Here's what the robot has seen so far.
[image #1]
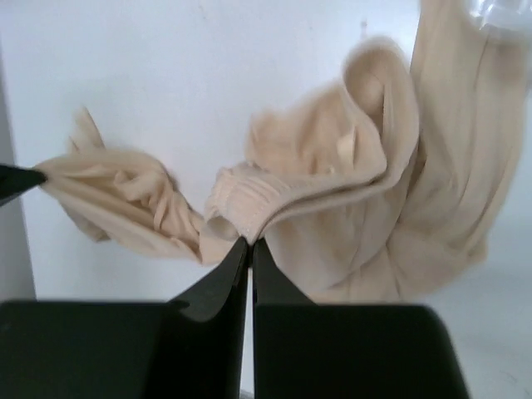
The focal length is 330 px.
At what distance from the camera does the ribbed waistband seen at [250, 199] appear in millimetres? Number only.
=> 157
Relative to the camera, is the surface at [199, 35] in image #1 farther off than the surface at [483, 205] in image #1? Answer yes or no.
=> Yes.
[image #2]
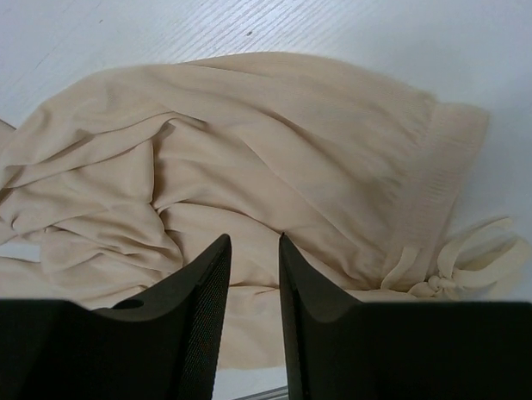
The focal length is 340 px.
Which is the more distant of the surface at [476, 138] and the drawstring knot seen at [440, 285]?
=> drawstring knot seen at [440, 285]
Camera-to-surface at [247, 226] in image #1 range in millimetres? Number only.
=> 147
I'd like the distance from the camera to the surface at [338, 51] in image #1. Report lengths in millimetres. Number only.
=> 331
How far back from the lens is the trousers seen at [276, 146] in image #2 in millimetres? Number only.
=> 257
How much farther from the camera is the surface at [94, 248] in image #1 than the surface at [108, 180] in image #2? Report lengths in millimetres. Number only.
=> 287
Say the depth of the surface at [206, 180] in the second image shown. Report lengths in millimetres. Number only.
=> 282
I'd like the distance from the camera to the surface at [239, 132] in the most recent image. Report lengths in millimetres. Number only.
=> 261
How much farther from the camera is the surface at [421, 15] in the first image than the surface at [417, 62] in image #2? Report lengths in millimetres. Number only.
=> 74
